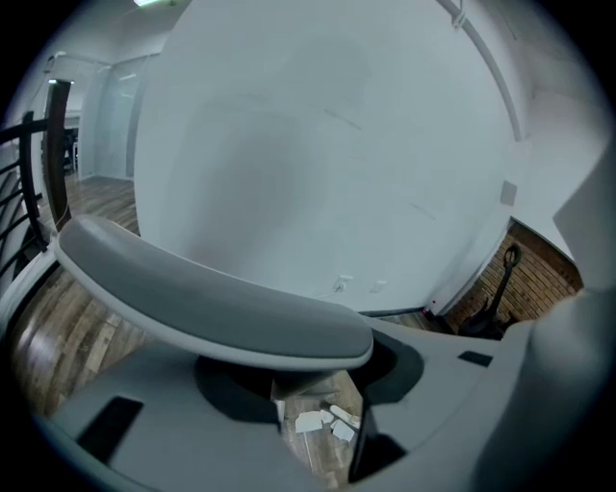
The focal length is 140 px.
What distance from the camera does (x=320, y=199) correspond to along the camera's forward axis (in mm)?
504

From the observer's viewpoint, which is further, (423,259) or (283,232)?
(423,259)

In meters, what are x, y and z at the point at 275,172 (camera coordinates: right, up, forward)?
(-0.105, 0.229, 0.427)

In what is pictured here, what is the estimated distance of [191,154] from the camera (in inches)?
13.15

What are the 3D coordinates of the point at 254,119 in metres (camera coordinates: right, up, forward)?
(-0.157, 0.363, 0.330)

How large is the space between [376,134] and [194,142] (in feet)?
1.941

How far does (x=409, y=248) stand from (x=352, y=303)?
501mm

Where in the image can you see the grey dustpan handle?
(212, 307)

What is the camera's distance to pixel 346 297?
0.860 m

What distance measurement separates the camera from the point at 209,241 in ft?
1.639

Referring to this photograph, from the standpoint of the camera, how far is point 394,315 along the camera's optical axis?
1.221 metres

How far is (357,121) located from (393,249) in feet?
2.036

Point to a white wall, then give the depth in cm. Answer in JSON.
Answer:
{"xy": [318, 144], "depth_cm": 40.4}

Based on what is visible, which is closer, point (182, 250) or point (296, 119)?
point (296, 119)

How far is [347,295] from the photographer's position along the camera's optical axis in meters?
0.854

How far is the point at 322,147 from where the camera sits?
411mm

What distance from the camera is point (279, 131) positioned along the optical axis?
1.190 ft

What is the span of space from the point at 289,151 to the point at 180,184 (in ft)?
1.233

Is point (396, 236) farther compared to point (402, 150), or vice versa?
point (396, 236)
